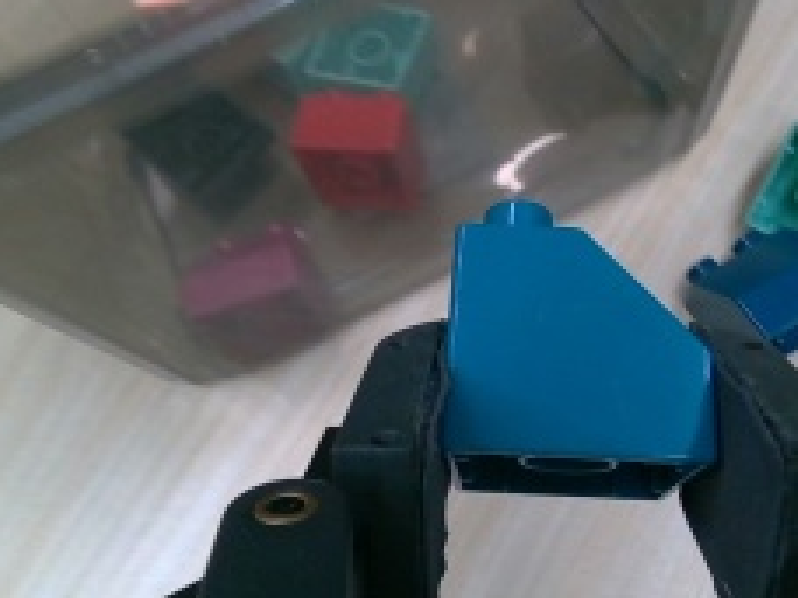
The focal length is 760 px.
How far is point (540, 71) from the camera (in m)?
0.168
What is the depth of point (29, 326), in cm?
24.8
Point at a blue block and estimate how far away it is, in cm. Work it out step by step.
Location: (568, 365)
Edges: (449, 349), (708, 349)
Span in the image = 708 - 449 = 259 px
Real span ~ 3.3 cm
Distance = focal length * real span / span in the image = 760 * 3.3 / 259 = 9.7 cm
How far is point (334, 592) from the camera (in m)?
0.060
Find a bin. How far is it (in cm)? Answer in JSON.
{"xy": [26, 264], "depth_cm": 14.7}
